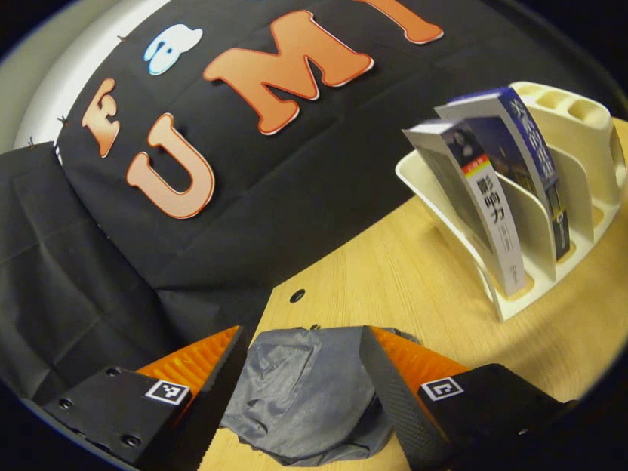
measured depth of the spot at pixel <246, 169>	63.6 centimetres.
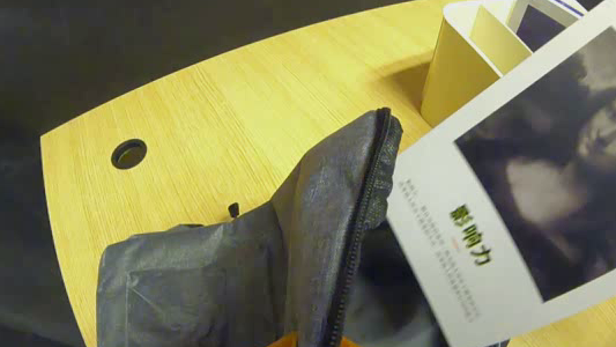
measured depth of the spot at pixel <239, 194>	45.9 centimetres.
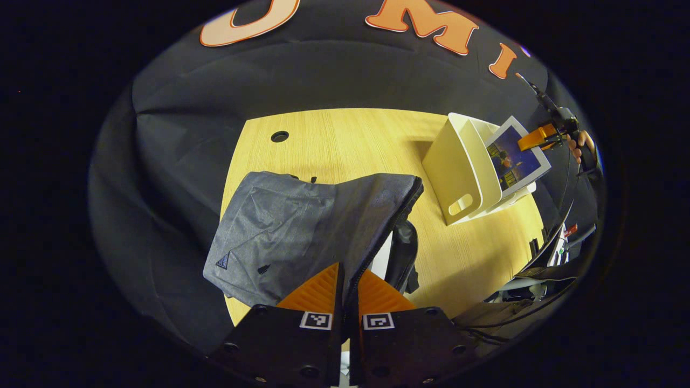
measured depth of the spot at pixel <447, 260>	33.9 centimetres.
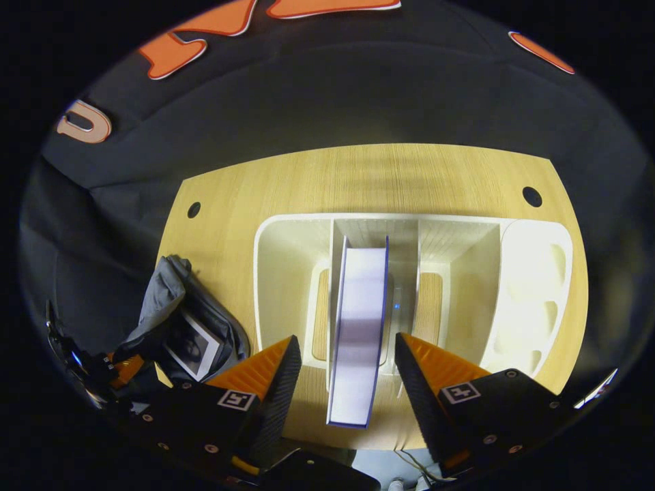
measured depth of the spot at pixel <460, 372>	7.8 centimetres.
